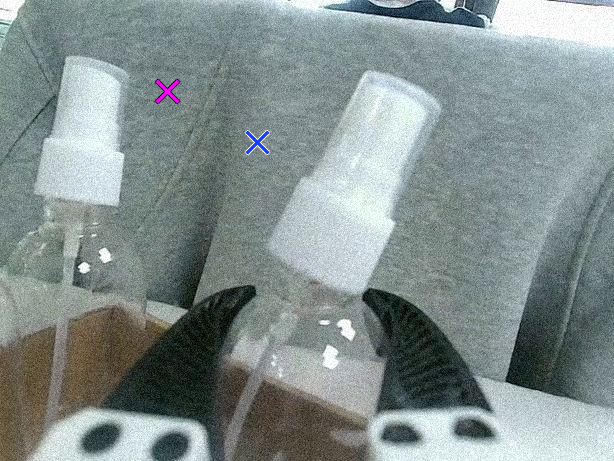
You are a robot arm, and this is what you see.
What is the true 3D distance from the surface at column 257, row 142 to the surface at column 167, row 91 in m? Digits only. 0.058
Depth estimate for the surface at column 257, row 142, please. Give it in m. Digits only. 0.234
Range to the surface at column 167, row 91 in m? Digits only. 0.239
